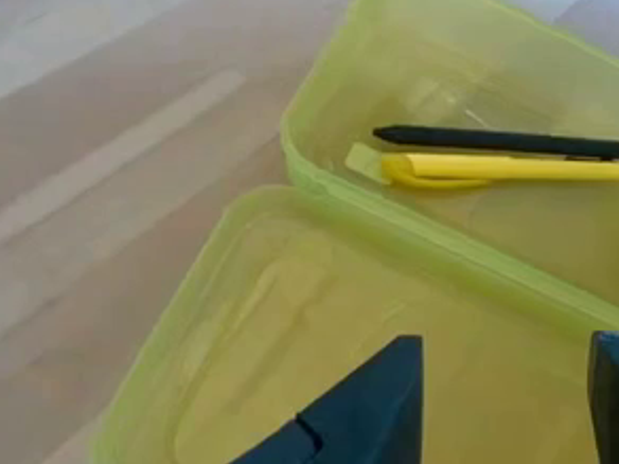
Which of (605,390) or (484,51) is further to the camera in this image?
(484,51)

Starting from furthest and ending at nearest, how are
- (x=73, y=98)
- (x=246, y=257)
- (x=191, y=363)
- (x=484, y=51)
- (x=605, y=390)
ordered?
(x=484, y=51), (x=73, y=98), (x=246, y=257), (x=191, y=363), (x=605, y=390)

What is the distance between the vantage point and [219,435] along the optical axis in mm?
274

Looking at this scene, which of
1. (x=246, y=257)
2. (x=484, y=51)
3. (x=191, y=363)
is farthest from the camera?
(x=484, y=51)

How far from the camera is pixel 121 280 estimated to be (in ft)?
0.99

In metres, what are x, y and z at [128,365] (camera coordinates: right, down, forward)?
(-0.070, 0.053, 0.284)

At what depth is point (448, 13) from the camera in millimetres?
372

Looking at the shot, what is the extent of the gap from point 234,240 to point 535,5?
0.26 m

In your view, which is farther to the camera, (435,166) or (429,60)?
(429,60)

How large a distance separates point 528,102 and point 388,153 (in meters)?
0.10

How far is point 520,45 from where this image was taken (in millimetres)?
375

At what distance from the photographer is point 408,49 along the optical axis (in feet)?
1.27

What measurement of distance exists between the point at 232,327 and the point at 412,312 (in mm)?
80

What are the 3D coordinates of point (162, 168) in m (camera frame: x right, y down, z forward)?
(-0.066, -0.029, 0.331)

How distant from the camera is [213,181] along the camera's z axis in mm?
332

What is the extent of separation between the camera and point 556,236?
34.2 centimetres

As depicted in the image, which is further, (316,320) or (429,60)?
(429,60)

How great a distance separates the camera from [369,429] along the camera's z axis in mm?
73

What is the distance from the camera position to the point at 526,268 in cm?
32.7

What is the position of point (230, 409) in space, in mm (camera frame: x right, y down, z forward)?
(-30, 71, 279)

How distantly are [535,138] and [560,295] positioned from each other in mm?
84

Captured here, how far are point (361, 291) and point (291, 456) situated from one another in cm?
24.7

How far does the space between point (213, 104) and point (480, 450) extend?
209mm
